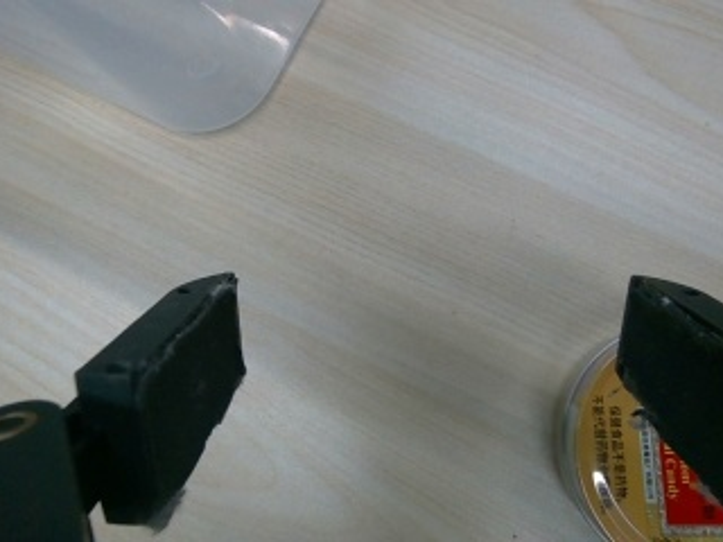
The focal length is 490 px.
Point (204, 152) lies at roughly 183 mm from the camera.
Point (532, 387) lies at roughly 158 mm from the camera.
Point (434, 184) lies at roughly 172 mm from the camera.
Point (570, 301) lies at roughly 160 mm from the camera.
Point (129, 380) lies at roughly 62 mm from the camera.
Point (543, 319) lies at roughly 161 mm from the camera.
